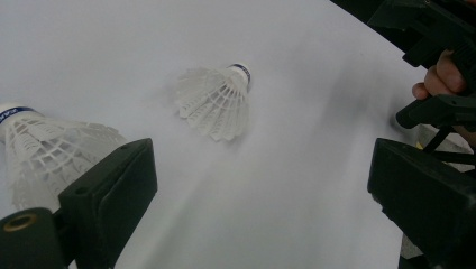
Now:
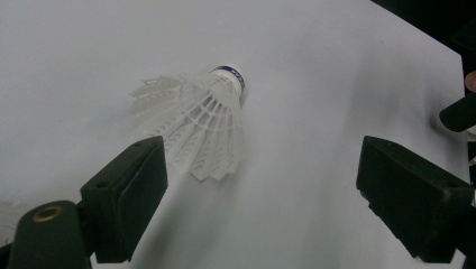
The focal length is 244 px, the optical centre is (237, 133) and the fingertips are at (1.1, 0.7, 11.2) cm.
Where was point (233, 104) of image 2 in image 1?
[242, 91]
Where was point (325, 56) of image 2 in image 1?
[313, 62]
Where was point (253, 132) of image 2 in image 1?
[254, 113]
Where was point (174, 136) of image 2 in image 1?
[199, 110]
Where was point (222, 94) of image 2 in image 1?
[236, 83]
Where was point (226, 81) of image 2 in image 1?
[238, 74]
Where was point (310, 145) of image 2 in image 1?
[295, 127]
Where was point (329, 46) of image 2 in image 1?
[318, 55]
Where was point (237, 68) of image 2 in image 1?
[246, 66]
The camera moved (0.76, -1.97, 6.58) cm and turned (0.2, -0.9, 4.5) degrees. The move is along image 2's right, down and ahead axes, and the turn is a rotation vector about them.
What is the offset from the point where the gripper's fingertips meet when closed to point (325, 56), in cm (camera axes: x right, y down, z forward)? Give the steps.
Match in image 1: (313, 62)
Lens distortion: small, but the parallax is too slight for a reliable depth
Depth by eye ≈ 23.9 cm
Right of the camera = (x − centre x) × depth ÷ focal length = (325 − 237) × 23.9 ÷ 244 = 8.6 cm
Down from the camera = (y − centre y) × depth ÷ focal length = (56 − 133) × 23.9 ÷ 244 = -7.5 cm
From the fingertips = (right, down, depth) − fingertips = (8.6, -7.5, 23.9) − (1.1, 0.7, 11.2) = (7.5, -8.2, 12.7) cm
Between the fingers? no
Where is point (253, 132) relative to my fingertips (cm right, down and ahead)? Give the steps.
Match in image 1: (254, 113)
Lens distortion: small
Without the rotation = (254, 113) rotated by (-0.2, 0.9, -4.5) degrees = (256, 112)
Disparity in y = 112 − 132 = -20 px
Pixels from centre = 112 − 133 = -21 px
Depth = (focal length × move down − pixels from centre × move ahead) ÷ disparity = (244 × (-1.97) − (-21) × 6.58) ÷ (-20) = (-480.68 − (-138.18)) ÷ (-20) = -342.5 ÷ (-20) = 17.1 cm
Right of the camera = (x − centre x) × depth ÷ focal length = (253 − 237) × 17.1 ÷ 244 = 1.1 cm
Down from the camera = (y − centre y) × depth ÷ focal length = (132 − 133) × 17.1 ÷ 244 = -0.1 cm
From the fingertips = (right, down, depth) − fingertips = (1.1, -0.1, 17.1) − (1.1, 0.7, 11.2) = (0.0, -0.8, 5.9) cm
Between the fingers? no
